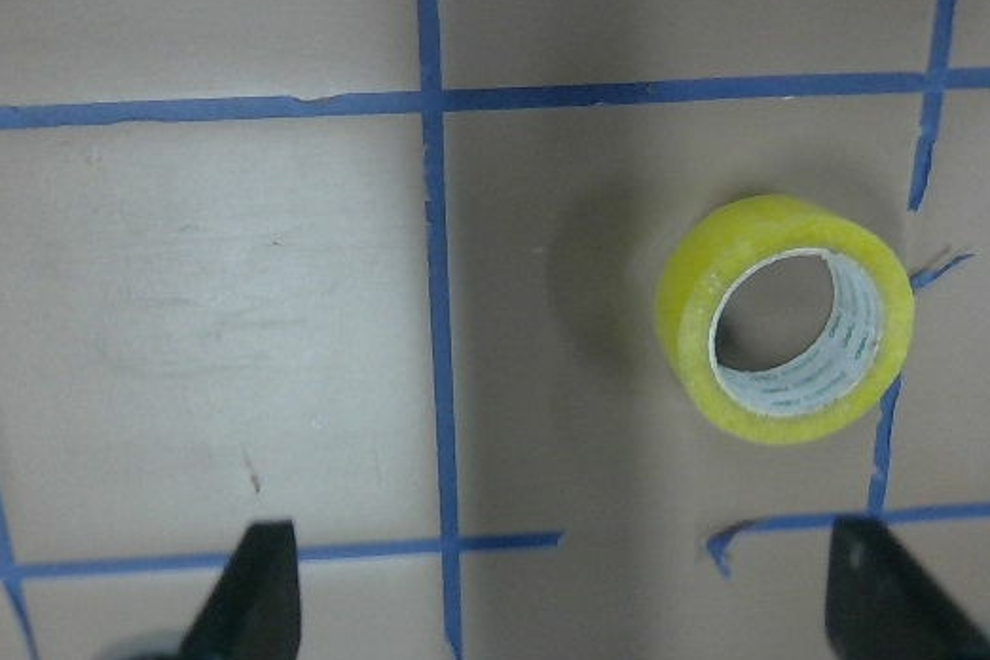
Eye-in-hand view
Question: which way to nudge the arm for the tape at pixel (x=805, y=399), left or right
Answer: right

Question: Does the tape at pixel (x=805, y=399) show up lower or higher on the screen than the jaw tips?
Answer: higher

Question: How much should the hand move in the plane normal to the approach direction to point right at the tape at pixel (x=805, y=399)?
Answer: 0.132 meters to the right and 0.056 meters down

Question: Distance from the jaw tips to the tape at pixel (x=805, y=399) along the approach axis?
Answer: approx. 0.270 meters

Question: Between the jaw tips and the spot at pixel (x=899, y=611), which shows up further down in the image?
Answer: the spot at pixel (x=899, y=611)

